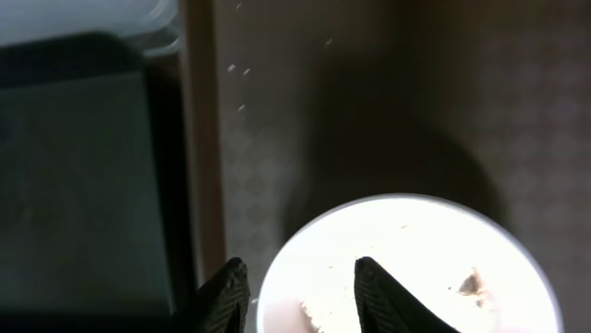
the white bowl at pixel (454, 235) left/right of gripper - right
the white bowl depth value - 15.0 cm
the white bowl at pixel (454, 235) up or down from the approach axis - down
